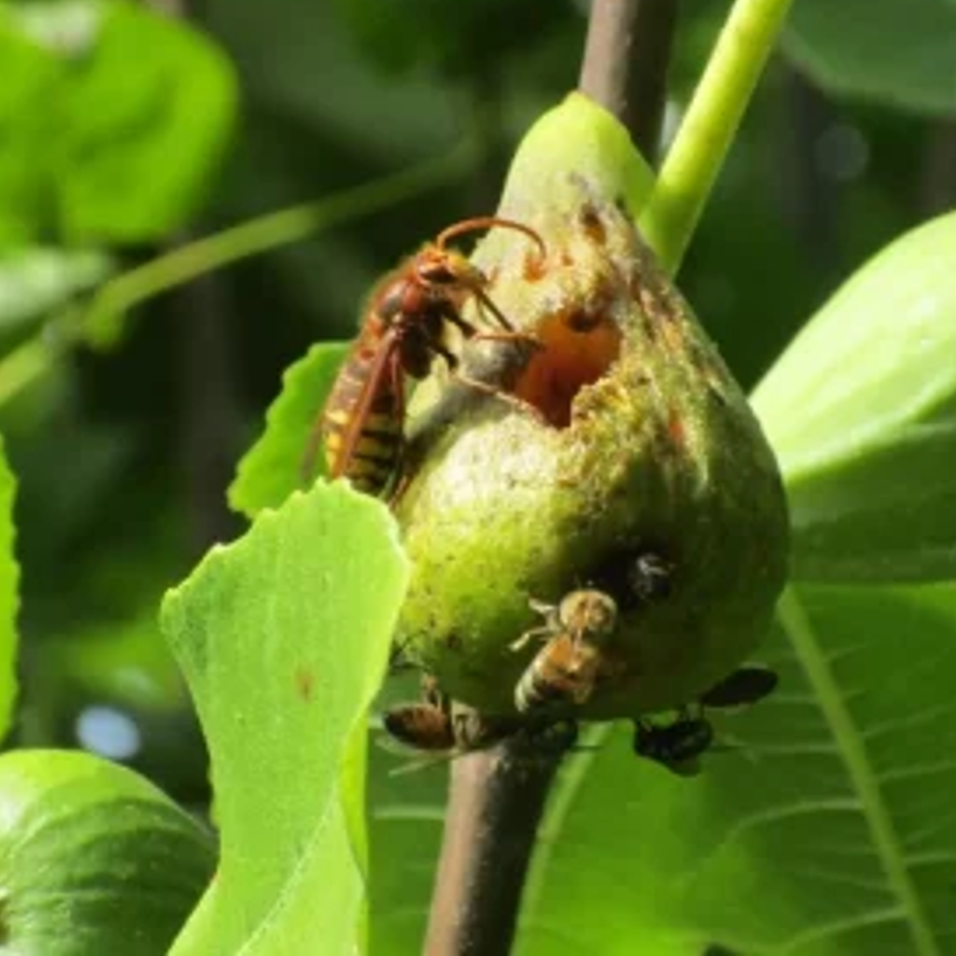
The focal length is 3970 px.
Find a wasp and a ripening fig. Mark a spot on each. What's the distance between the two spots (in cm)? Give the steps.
Wasp: at (404, 355), depth ≈ 38.6 cm
Ripening fig: at (586, 456), depth ≈ 36.1 cm
Offset across the image ≈ 2.0 cm
Depth offset = 38.6 - 36.1 = 2.5 cm
Distance = sqrt(offset across the image^2 + depth offset^2) = sqrt(2.0^2 + 2.5^2) = 3.2 cm
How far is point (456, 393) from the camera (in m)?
0.375
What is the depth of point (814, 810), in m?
0.492
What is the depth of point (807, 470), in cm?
42.3
